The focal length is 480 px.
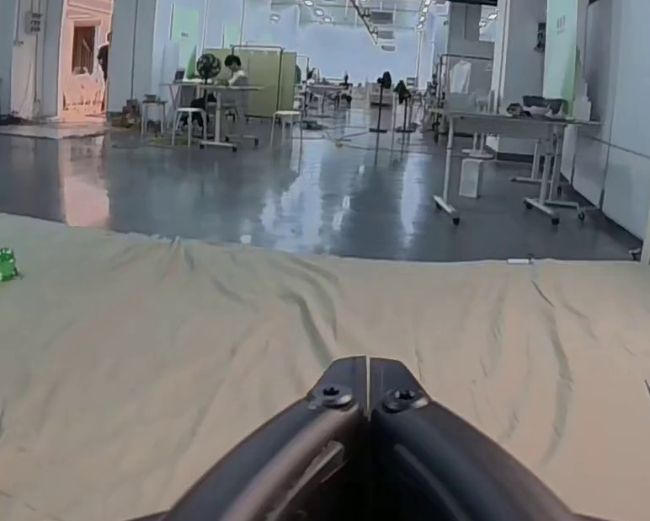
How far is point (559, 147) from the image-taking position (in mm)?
3339

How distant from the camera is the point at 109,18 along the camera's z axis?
258.13 inches

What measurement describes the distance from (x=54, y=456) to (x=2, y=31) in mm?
8113

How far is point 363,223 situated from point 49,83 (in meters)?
6.489

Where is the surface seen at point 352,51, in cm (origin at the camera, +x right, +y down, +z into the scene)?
(39.4, -320.9, 689.8)

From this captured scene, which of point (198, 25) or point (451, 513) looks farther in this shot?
point (198, 25)

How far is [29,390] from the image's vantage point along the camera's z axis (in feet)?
1.732

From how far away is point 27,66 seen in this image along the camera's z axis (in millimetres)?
6359

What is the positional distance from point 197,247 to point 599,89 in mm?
3541

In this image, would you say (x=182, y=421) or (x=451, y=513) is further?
(x=182, y=421)

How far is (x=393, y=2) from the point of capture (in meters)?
6.649

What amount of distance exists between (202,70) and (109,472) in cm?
653.9

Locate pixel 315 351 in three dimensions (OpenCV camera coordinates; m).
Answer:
(-0.015, 0.133, 0.690)

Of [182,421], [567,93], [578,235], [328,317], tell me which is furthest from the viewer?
[567,93]

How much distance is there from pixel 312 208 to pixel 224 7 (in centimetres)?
544.0

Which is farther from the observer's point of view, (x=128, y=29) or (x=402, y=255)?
(x=128, y=29)

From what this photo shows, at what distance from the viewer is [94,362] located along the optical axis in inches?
24.13

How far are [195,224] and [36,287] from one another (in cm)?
222.0

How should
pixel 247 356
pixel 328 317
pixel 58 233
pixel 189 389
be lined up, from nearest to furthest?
pixel 189 389 < pixel 247 356 < pixel 328 317 < pixel 58 233

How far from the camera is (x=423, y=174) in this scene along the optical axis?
4.660 meters

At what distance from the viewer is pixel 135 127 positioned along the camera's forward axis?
653.6cm

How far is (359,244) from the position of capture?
2722 millimetres

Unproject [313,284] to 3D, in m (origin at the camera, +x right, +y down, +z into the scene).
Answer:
(-0.022, 0.046, 0.914)
